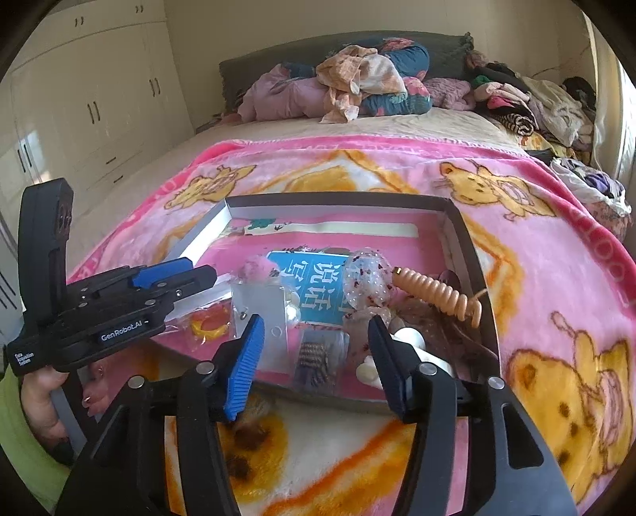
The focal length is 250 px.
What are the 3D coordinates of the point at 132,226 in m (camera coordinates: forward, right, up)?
(0.410, -0.390, 0.072)

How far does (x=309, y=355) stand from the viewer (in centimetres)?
15.1

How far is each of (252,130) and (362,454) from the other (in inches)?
50.45

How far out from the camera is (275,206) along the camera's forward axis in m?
0.320

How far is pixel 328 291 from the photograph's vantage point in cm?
21.6

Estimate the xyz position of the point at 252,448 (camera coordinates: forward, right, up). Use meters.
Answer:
(0.123, -0.042, -0.125)

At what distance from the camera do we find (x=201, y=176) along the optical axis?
1.833 ft

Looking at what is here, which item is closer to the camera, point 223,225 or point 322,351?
point 322,351

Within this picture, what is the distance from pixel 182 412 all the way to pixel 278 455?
107mm

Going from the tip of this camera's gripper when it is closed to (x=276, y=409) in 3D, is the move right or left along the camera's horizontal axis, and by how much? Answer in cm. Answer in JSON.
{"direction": "left", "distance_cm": 2.8}

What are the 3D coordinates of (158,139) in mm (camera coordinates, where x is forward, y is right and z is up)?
(1984, -1691, 1306)

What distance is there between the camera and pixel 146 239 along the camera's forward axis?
0.360m

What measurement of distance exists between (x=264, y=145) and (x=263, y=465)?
0.717m

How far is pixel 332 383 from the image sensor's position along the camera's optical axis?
0.435ft

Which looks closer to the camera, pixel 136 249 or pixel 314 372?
pixel 314 372

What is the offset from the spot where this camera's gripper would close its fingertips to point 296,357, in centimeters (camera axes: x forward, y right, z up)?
(3.8, -1.5, -3.4)

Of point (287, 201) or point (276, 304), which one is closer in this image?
point (276, 304)

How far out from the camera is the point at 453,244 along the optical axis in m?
0.223

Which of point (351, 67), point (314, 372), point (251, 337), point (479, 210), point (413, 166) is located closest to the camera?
point (251, 337)

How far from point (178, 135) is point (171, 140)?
4.76 inches

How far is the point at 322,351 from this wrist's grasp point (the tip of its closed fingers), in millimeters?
30

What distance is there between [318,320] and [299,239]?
117 mm

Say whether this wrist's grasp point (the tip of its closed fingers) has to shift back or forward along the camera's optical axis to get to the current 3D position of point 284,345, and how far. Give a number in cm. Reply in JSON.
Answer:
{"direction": "forward", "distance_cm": 2.6}

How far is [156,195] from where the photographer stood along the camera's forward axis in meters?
0.521

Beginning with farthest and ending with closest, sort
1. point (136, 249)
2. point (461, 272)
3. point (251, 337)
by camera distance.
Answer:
1. point (136, 249)
2. point (461, 272)
3. point (251, 337)

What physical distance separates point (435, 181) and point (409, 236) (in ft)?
0.576

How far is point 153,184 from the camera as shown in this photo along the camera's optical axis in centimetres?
72.8
